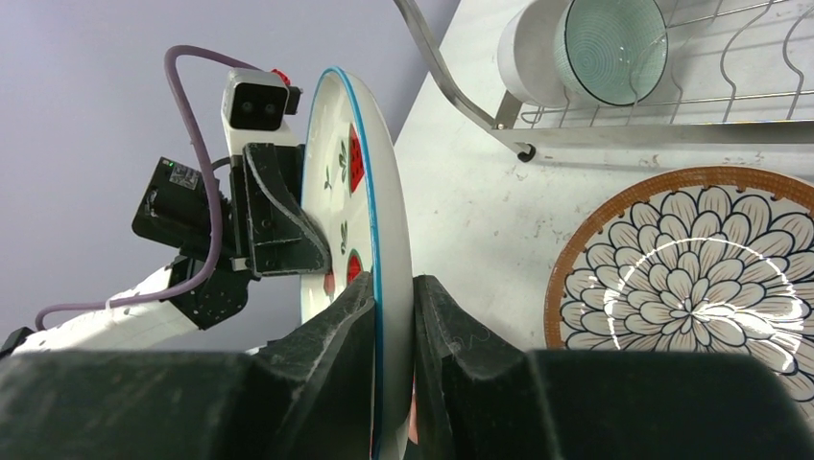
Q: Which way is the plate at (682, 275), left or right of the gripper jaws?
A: Right
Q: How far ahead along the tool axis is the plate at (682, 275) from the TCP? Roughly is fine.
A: Roughly 9 cm
